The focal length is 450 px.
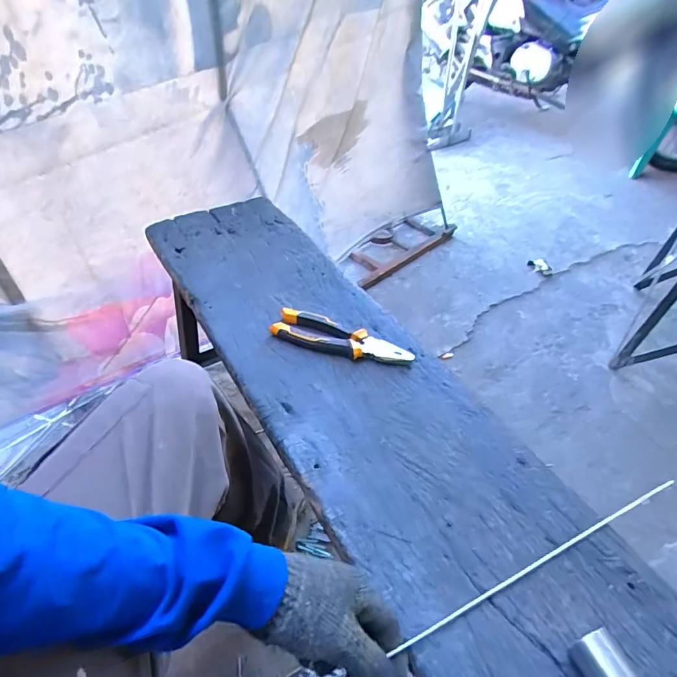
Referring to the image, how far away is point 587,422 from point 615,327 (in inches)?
14.58

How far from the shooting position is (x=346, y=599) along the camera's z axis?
0.351m

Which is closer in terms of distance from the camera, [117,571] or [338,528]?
[117,571]

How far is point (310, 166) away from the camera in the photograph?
125.8 centimetres

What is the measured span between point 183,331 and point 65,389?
0.338 metres

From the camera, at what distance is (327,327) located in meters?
0.633

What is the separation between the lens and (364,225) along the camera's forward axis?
4.787 feet

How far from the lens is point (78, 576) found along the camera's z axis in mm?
285

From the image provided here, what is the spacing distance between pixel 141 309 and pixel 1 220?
30.3 cm

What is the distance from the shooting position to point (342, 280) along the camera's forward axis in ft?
2.413

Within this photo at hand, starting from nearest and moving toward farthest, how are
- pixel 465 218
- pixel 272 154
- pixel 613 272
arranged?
pixel 272 154 → pixel 613 272 → pixel 465 218

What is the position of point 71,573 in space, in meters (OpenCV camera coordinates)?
(-0.169, 0.149, 0.283)

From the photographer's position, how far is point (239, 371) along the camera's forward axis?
0.591 metres

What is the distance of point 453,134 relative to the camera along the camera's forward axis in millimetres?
2172

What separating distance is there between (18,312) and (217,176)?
52.0 cm

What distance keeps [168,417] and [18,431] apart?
705 mm

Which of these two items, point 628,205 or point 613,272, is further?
point 628,205

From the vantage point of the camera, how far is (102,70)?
84.3 cm

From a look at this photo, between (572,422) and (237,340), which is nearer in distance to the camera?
(237,340)

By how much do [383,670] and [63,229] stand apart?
94.4cm

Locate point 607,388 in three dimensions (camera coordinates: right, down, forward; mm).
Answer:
(655, 122, 1090)

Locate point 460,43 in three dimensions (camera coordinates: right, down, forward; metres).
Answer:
(0.580, -1.400, 2.122)

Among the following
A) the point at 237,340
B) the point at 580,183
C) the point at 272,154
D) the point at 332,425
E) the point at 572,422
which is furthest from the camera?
the point at 580,183
